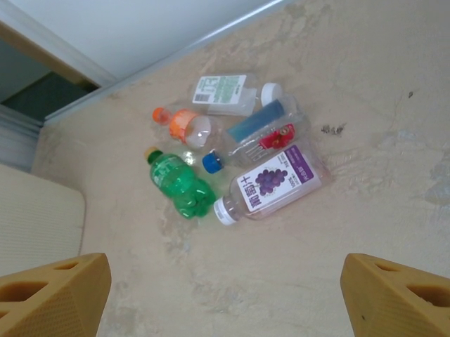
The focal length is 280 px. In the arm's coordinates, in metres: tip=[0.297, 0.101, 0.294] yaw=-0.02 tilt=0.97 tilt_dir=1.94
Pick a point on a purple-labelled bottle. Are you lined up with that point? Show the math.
Purple-labelled bottle: pixel (274, 181)
Spot straight below the gripper: (343, 278)
Gap right in the image ~ -0.060 m
Gap up in the image ~ 0.117 m
Image right, in the arm's axes = (cos(yaw), sin(yaw)) = (cos(-0.02), sin(-0.02)) = (1.000, -0.020)
Image up, in the arm's axes = (-sin(yaw), cos(yaw)) = (0.020, 1.000)
Move = gap right * image right + gap up * image up = -0.060 * (1.000, -0.020) + 0.117 * (0.020, 1.000) = (-0.058, 0.118) m
Goal = tip + move = (0.297, 0.101) + (-0.058, 0.118) = (0.239, 0.219) m
Length of the move = sqrt((-0.058)**2 + 0.118**2) = 0.131 m
Lined up (within 0.02 m)? 0.131 >= 0.02, so no
